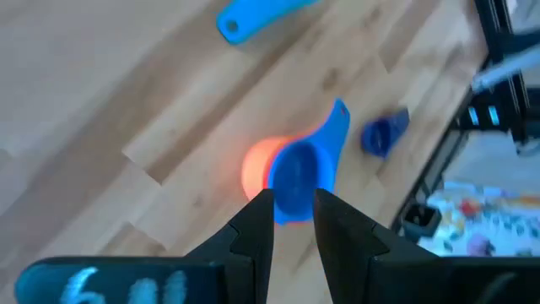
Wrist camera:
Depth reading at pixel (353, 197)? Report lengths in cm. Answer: about 38.5 centimeters
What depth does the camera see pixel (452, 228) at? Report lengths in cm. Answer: about 192.3 centimeters
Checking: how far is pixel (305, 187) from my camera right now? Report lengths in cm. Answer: about 29.3 centimeters
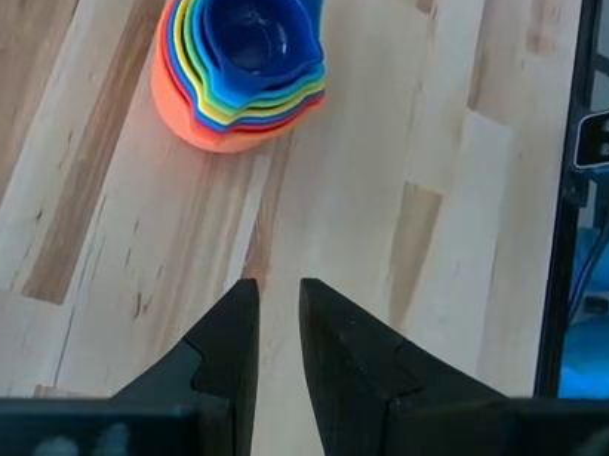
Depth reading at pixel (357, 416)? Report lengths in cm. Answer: about 7.2 centimeters
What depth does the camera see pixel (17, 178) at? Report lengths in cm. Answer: about 22.7 centimeters
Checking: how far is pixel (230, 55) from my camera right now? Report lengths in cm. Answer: about 21.8 centimeters
